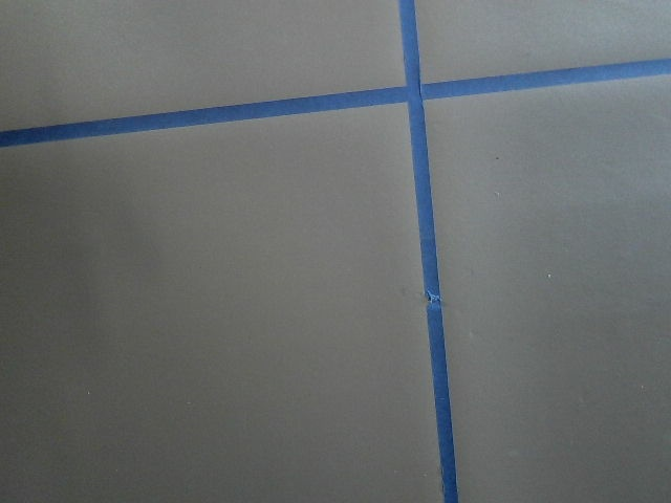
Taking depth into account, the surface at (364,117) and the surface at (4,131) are 0.23 metres apart.
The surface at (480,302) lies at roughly 0.32 metres from the camera.
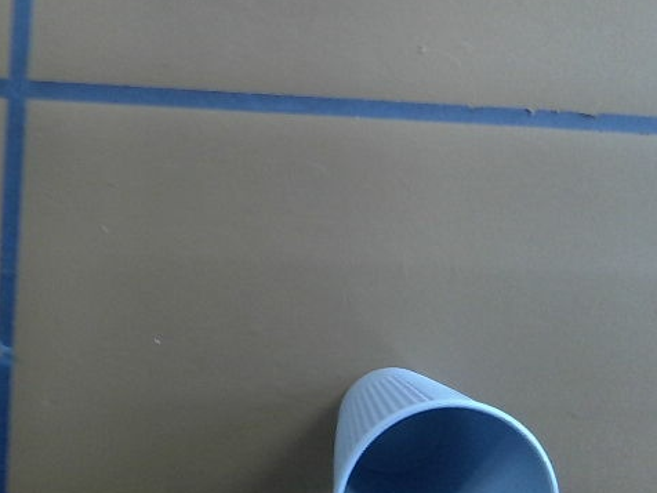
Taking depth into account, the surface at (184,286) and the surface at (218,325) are 0.03 metres apart.
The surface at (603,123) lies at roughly 0.35 metres from the camera.
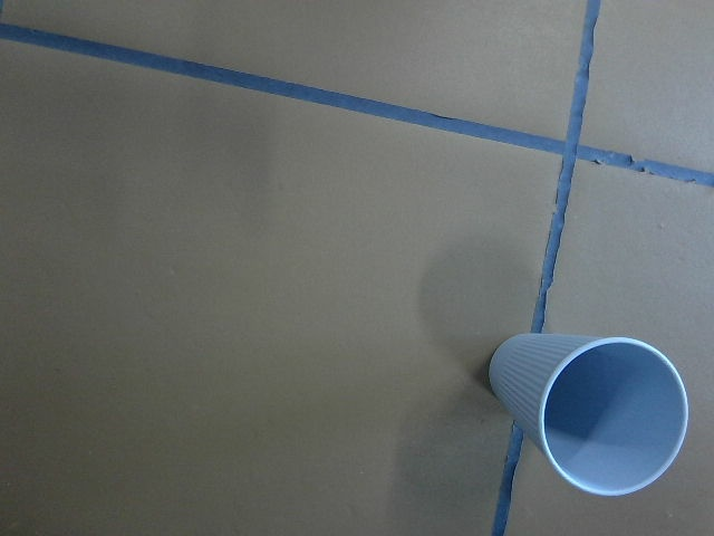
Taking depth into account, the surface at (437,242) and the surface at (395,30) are 0.15 metres apart.
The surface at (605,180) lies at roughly 0.38 metres from the camera.
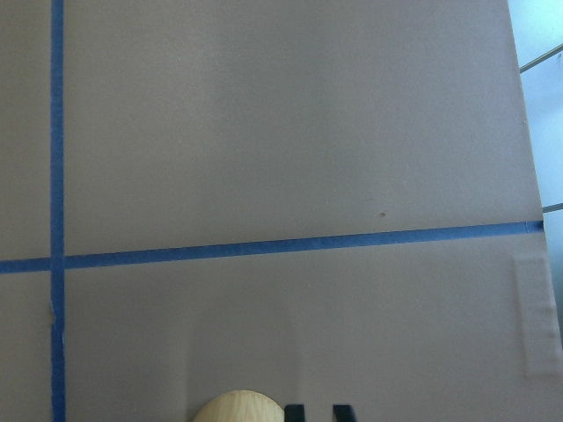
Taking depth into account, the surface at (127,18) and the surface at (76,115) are 0.09 metres apart.
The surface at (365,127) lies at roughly 0.35 metres from the camera.
